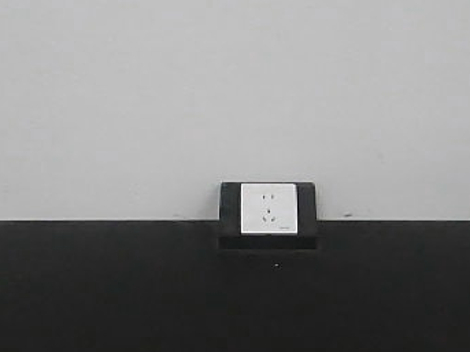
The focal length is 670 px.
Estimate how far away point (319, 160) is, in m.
1.038
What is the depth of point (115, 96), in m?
0.993
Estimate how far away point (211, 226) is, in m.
1.070
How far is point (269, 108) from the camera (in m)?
1.006
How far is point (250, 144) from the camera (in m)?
1.029
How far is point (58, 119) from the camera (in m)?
1.005
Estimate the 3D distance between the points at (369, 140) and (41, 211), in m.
0.525
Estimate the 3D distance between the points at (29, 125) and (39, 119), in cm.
1.8
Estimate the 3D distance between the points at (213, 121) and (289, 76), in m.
0.133
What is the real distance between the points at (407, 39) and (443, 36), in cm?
5.1
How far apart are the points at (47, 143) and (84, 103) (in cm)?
8.9
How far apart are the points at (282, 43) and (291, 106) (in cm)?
9.7
